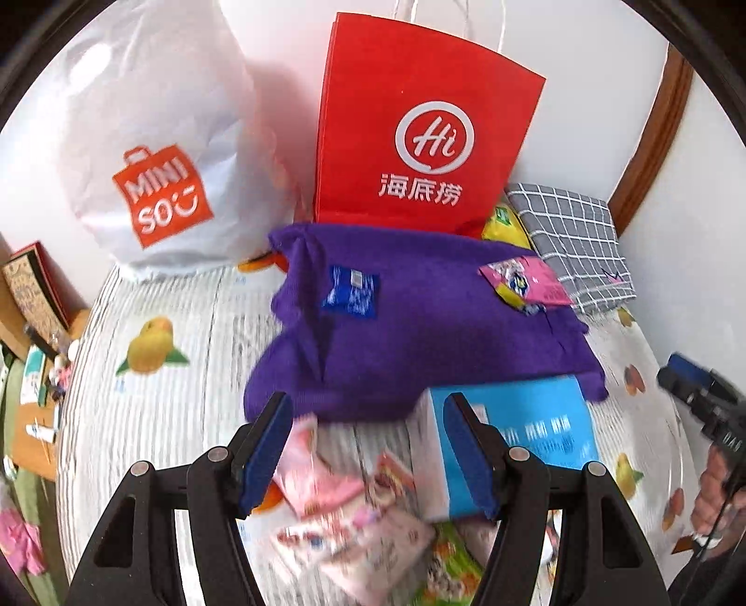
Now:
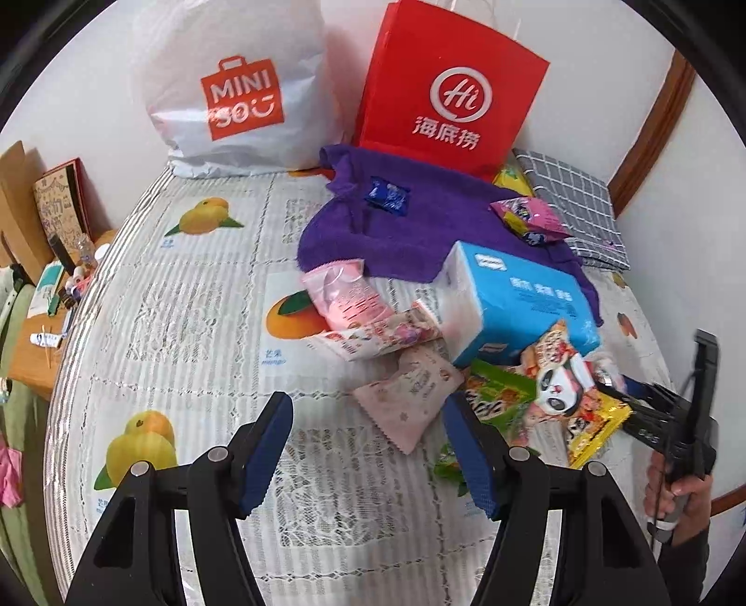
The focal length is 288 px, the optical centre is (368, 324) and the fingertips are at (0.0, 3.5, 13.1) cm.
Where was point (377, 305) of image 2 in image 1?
[332, 487]
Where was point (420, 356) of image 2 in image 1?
[384, 527]
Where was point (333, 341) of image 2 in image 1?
[286, 548]
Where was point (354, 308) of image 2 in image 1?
[309, 491]
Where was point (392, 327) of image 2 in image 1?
[349, 516]
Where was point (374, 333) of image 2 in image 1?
[328, 533]
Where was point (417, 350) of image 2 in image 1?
[382, 520]
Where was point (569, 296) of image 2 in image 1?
[567, 420]
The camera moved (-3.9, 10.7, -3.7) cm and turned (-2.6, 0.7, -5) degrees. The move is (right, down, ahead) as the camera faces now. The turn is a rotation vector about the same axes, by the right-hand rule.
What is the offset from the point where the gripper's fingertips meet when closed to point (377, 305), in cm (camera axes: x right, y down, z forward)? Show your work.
In image 1: (332, 487)
Lens distortion: too large to triangulate
Estimated depth: about 20.3 cm
Right of the camera = (x - centre x) * depth / focal length = (377 - 368) * 20.3 / 288 = 0.6 cm
Down from the camera = (y - centre y) * depth / focal length = (305 - 324) * 20.3 / 288 = -1.3 cm
From the fingertips = (right, down, depth) - fingertips = (0.6, -1.3, 20.3) - (0.0, 3.5, 13.1) = (0.6, -4.8, 7.2) cm
If I closed now, would that point be between the fingertips? no
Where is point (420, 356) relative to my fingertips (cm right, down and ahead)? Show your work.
In image 1: (384, 527)
Lens distortion: too large to triangulate
Estimated depth: about 20.1 cm
Right of the camera = (x - centre x) * depth / focal length = (420 - 368) * 20.1 / 288 = 3.6 cm
Down from the camera = (y - centre y) * depth / focal length = (356 - 324) * 20.1 / 288 = 2.2 cm
From the fingertips = (right, down, depth) - fingertips = (3.6, 2.2, 20.1) - (0.0, 3.5, 13.1) = (3.6, -1.3, 7.0) cm
If I closed now, would that point be between the fingertips? no
